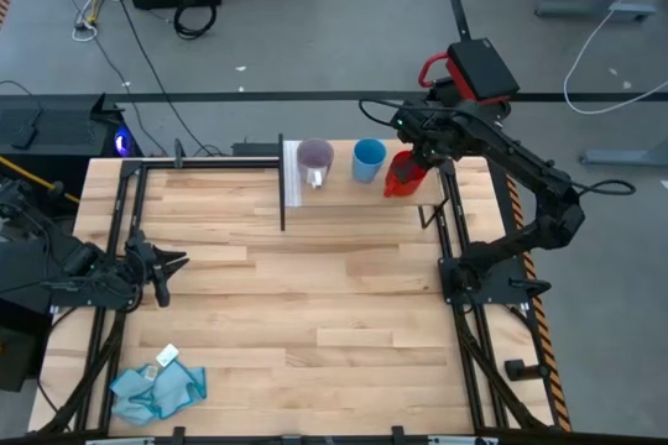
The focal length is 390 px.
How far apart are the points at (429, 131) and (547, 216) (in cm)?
24.2
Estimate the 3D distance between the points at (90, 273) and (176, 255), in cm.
18.9
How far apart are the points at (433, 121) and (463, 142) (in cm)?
6.9
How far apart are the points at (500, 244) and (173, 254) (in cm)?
70.8
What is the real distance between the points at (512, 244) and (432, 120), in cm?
30.4
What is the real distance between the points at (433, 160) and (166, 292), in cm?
61.4
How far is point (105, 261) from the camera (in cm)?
78.9
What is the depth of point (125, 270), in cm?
83.0
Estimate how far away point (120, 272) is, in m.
0.824
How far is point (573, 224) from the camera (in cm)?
66.7
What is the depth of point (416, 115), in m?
0.744
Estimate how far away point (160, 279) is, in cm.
85.3
